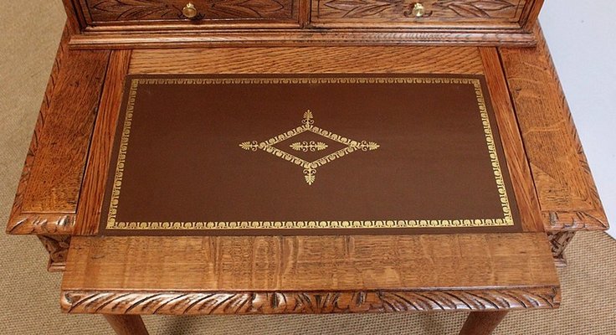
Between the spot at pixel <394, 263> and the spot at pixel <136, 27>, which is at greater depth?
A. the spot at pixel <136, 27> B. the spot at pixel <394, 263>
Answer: A
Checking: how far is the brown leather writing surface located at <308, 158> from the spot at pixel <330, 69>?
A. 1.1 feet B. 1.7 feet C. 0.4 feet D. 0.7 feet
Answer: D
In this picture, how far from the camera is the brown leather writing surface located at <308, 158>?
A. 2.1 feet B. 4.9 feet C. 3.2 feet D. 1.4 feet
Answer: B
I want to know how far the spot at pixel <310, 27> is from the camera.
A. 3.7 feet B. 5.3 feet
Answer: B
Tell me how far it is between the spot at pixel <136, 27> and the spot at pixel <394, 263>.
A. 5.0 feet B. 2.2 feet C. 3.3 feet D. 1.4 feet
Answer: B
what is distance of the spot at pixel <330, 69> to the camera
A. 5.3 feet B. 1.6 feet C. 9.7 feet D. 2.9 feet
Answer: A
